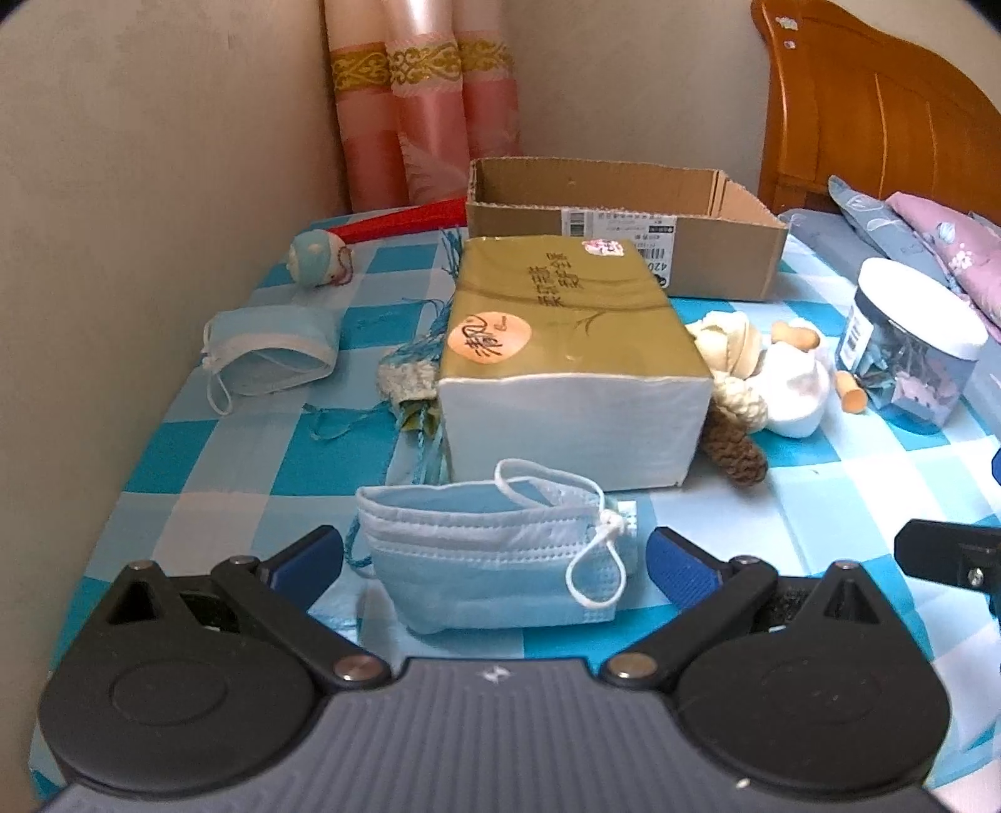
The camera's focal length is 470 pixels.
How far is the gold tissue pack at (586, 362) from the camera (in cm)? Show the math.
Actual span ≈ 9.3 cm
Edge pixels: (441, 354), (708, 370)
Span in the image = √((708 - 441)² + (370 - 354)²) = 267 px
Depth = focal length · actual span / span in the image = 470 · 9.3 / 267 = 16.4 cm
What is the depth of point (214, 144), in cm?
27.5
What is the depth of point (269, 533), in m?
0.178
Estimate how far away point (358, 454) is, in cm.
21.1
